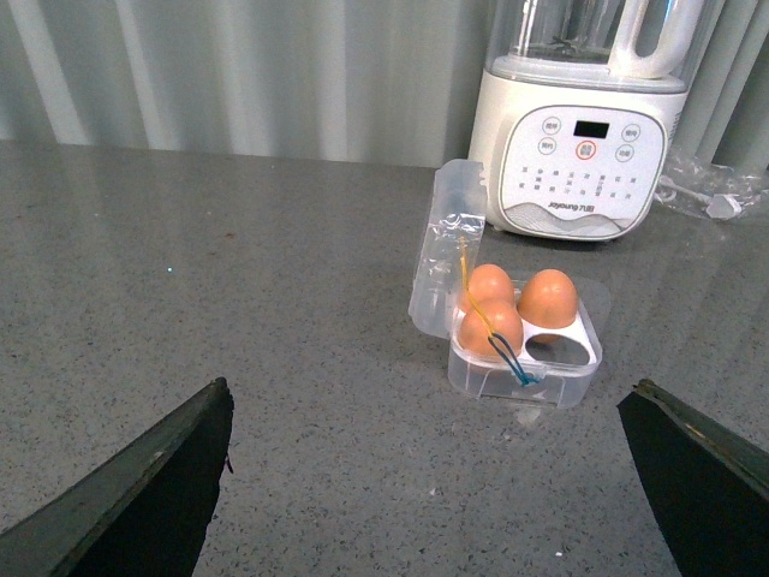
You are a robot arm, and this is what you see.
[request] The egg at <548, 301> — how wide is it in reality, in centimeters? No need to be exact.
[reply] 4 cm
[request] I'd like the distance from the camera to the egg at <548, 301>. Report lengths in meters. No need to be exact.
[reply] 0.34 m
